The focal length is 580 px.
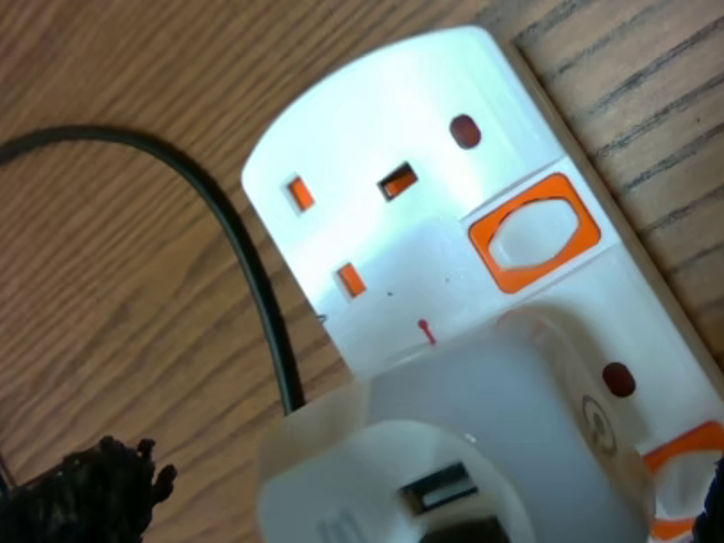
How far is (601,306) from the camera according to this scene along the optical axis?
10.2 cm

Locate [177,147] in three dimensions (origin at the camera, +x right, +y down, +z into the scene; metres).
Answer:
(-0.055, -0.037, 0.181)

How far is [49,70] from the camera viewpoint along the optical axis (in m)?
0.205

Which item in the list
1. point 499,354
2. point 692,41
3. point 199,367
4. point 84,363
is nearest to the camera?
point 499,354

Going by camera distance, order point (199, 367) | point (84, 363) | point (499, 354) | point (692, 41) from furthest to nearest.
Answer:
point (84, 363)
point (199, 367)
point (692, 41)
point (499, 354)

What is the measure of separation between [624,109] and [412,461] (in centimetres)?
8.2

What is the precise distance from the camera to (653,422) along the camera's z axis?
101 millimetres

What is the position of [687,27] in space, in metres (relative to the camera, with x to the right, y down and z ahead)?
(0.064, -0.048, 0.105)

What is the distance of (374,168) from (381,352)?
39 millimetres

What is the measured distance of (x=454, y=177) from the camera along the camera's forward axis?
0.110 m

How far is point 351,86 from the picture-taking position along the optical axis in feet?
0.385

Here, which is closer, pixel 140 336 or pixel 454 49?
pixel 454 49

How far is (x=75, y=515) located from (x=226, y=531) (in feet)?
0.451

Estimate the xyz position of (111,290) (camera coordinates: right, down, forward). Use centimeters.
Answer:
(-8.5, 0.6, 21.1)

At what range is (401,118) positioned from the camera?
0.113 meters

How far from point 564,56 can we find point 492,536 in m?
0.095

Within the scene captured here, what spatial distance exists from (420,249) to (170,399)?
0.418ft

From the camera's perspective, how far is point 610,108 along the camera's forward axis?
0.379 ft

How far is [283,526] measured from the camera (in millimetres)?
104

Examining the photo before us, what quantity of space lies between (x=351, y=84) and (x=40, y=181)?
0.150 m

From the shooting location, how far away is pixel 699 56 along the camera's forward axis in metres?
0.105

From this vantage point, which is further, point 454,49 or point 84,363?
point 84,363

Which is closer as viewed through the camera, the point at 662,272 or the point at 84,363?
the point at 662,272
